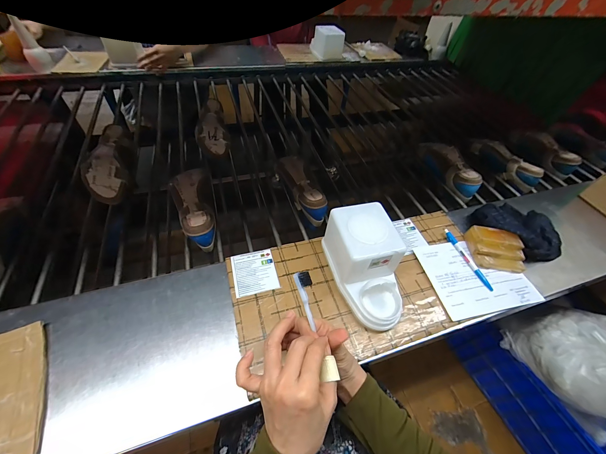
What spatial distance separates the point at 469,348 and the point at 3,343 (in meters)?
1.357

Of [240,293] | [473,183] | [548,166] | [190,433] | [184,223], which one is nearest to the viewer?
[240,293]

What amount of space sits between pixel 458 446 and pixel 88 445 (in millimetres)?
1202

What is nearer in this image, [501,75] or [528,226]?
[528,226]

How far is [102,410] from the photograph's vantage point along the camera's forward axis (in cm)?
33.5

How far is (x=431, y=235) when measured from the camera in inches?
22.08

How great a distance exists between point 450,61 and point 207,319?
5.627ft

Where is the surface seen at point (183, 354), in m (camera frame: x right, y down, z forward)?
(-0.176, 0.188, 0.381)

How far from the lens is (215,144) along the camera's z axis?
74.5cm

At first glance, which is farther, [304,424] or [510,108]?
[510,108]

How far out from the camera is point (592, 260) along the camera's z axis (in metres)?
0.574

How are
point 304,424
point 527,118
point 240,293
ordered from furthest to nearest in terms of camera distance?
point 527,118, point 240,293, point 304,424

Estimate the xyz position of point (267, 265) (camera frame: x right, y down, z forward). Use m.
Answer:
(-0.066, 0.072, 0.480)

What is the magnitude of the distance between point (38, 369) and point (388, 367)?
110.6 centimetres

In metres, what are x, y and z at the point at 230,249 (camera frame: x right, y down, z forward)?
(-0.243, 0.075, 0.871)

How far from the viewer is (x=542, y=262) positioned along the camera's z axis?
0.545 metres

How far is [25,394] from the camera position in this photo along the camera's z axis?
336mm

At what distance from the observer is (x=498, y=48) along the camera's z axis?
3.687 feet

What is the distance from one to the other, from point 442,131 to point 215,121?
0.791 meters

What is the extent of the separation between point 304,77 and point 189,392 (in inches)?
49.38

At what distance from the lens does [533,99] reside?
1.050m

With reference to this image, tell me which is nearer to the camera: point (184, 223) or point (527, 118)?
point (184, 223)

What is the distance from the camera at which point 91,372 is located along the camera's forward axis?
1.178 ft
